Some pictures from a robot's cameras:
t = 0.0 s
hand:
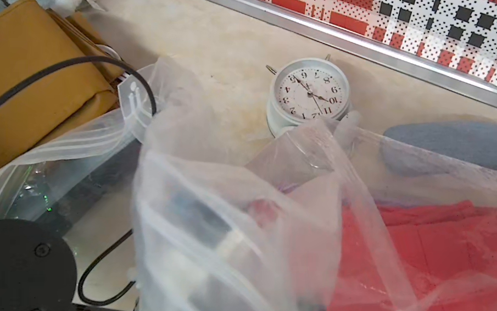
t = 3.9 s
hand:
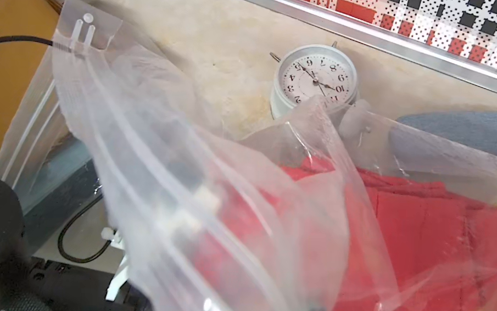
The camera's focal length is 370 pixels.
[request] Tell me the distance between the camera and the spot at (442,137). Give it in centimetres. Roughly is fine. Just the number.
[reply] 43
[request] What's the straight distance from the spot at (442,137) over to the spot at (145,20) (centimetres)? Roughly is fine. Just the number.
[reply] 48
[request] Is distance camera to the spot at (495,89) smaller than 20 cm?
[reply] no
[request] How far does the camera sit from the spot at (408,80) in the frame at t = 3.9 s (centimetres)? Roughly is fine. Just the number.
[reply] 51
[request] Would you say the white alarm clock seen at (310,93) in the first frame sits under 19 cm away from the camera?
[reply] no
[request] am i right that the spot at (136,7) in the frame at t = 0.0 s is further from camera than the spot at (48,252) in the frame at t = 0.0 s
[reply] yes
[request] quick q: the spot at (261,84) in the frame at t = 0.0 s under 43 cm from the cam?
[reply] no
